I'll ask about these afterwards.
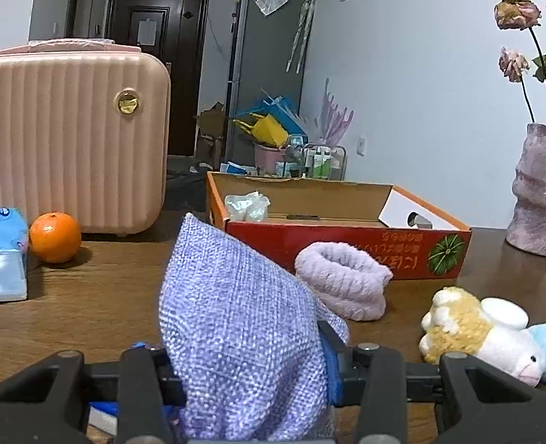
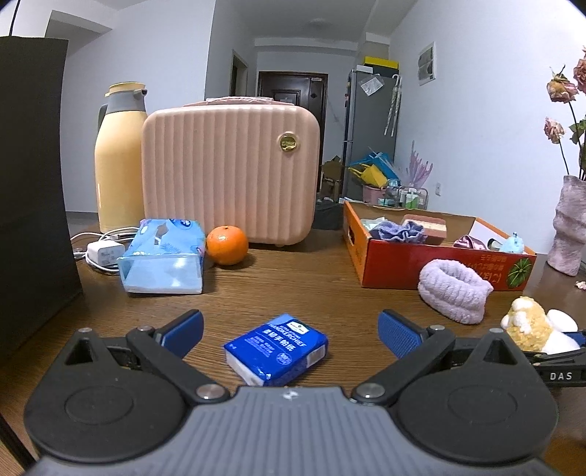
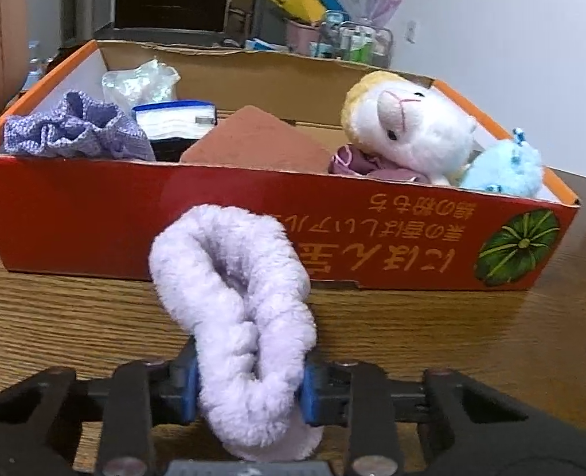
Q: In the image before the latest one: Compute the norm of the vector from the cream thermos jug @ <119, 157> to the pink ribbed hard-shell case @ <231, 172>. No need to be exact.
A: 9 inches
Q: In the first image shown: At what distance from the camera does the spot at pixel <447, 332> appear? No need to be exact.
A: 12 inches
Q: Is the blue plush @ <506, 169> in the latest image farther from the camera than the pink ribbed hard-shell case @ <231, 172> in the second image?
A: no
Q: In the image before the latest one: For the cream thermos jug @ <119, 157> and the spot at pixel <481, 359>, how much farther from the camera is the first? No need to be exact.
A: 14 inches
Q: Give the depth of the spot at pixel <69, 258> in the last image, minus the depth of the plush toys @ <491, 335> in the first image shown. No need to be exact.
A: -4 inches
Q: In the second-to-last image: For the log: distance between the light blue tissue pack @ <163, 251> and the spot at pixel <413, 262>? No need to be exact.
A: 12 inches
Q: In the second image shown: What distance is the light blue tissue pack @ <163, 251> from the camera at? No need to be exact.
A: 12 inches
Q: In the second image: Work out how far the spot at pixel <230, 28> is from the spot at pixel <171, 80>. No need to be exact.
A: 42 inches
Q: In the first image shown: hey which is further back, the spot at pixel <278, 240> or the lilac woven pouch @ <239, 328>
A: the spot at pixel <278, 240>
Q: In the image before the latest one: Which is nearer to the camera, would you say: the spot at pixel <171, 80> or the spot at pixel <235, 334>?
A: the spot at pixel <235, 334>
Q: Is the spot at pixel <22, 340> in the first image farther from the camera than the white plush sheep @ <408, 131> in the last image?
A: yes
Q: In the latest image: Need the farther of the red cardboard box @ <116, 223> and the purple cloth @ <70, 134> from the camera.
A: the red cardboard box
